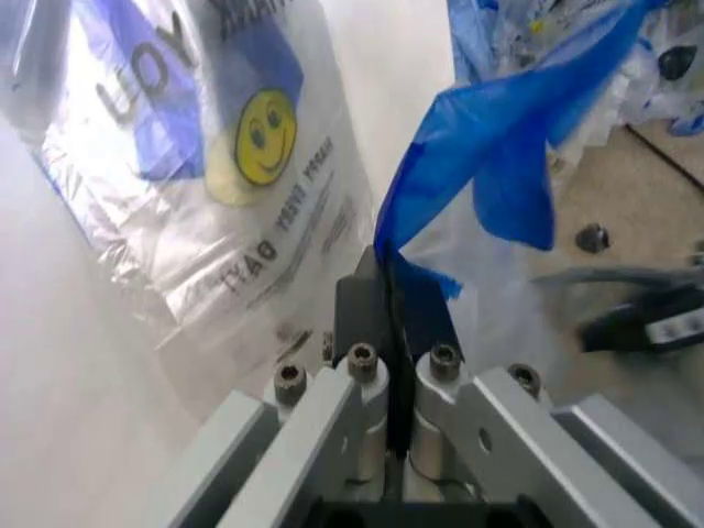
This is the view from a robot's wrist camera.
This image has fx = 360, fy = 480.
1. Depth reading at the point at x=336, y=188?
44.6 cm.
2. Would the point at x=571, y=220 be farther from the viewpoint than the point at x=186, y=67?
Yes.
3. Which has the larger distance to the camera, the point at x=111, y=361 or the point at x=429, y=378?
The point at x=111, y=361.
